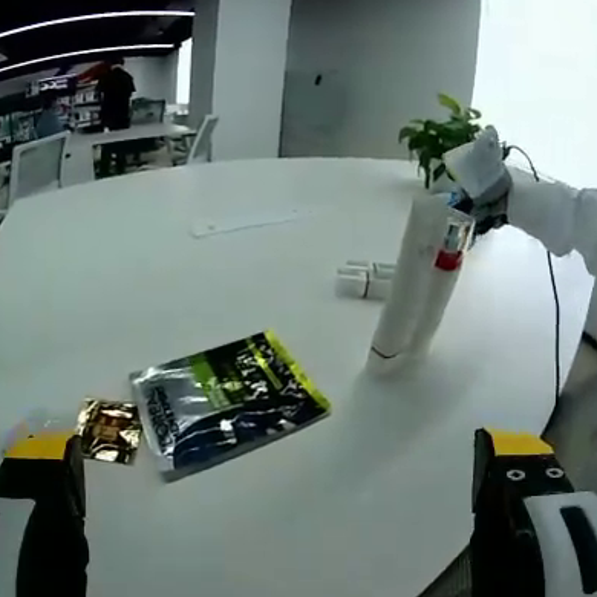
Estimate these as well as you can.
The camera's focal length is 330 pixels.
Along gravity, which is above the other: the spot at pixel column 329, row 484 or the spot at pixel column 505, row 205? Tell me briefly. It's the spot at pixel column 505, row 205.
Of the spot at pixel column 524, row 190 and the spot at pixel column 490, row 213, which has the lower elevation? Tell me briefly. It's the spot at pixel column 490, row 213.
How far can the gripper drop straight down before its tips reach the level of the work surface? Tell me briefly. The tips are 13.2 cm up.
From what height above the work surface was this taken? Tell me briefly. The camera is at 24.2 cm.
